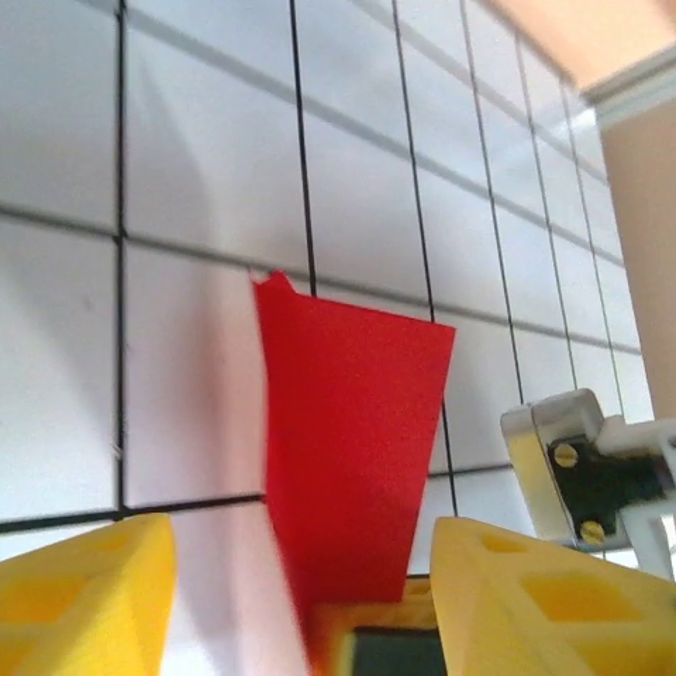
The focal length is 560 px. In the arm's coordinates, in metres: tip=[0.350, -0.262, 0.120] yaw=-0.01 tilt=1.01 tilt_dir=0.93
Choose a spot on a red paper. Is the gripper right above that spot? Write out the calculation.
Red paper: at (357, 373)
Spot straight below the gripper: (51, 526)
Gap right in the picture ≈ 0.065 m
Gap up in the picture ≈ 0.048 m
Picture right, in the arm's axes = (cos(yaw), sin(yaw)) = (cos(-0.01), sin(-0.01)) = (1.000, -0.010)
Picture up, in the arm's axes = (-sin(yaw), cos(yaw)) = (0.010, 1.000)
Move = gap right × picture right + gap up × picture up = 0.065 × (1.000, -0.010) + 0.048 × (0.010, 1.000) = (0.065, 0.047) m
Goal = tip + move = (0.350, -0.262) + (0.065, 0.047) = (0.415, -0.215) m
Distance to move = √(0.065² + 0.047²) = 0.080 m
Lined up (within 0.02 m)? 0.080 ≥ 0.02, so no
